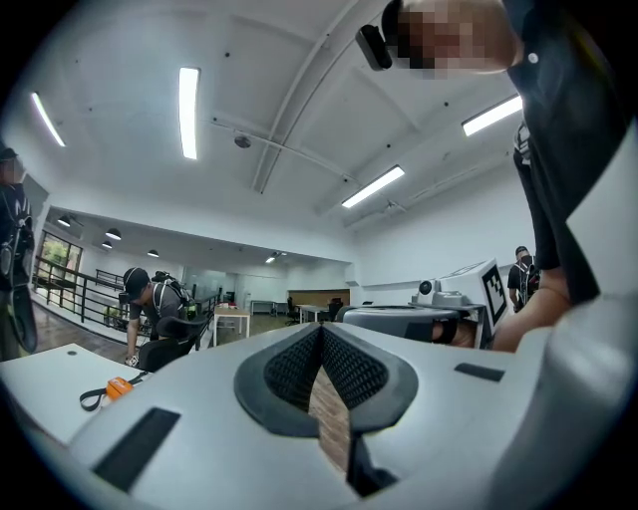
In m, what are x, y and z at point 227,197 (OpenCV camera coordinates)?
(-1.891, -1.082, 2.757)

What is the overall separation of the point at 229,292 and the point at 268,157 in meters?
5.28

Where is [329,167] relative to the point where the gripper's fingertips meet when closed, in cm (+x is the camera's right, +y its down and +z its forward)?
(16.2, -130.4, 200.7)

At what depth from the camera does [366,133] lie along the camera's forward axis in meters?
1.87

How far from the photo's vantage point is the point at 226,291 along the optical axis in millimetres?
5348

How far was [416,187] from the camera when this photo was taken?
8.480ft

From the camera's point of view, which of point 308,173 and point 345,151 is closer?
point 345,151

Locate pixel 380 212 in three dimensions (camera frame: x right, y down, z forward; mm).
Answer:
(1461, -869, 3325)

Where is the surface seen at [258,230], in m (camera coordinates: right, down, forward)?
(-1.249, -0.395, 2.993)

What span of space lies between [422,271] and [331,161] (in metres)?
2.74

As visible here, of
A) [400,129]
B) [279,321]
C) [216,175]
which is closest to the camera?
[400,129]

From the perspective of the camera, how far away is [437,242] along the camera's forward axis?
2.44 m

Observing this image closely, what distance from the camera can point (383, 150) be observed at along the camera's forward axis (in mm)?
2101

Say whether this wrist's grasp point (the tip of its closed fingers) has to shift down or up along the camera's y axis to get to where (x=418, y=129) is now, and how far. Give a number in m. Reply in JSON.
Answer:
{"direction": "up", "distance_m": 1.808}

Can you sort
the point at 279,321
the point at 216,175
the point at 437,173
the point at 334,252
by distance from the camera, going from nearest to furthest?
the point at 437,173, the point at 216,175, the point at 334,252, the point at 279,321

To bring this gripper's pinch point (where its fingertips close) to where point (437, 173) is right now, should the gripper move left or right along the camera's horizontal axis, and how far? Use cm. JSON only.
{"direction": "right", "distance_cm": 218.7}

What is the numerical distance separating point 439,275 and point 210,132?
15.628ft

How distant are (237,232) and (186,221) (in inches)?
40.00

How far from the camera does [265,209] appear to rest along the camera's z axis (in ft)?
10.42

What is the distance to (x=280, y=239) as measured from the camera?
126.73 inches

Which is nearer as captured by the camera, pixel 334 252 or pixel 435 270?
pixel 435 270

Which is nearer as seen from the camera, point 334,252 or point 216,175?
point 216,175

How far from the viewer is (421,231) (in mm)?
2741

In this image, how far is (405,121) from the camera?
60.69 inches

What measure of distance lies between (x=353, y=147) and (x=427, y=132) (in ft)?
3.80

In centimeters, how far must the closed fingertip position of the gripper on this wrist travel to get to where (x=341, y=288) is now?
472.6

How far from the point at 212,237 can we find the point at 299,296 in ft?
15.52
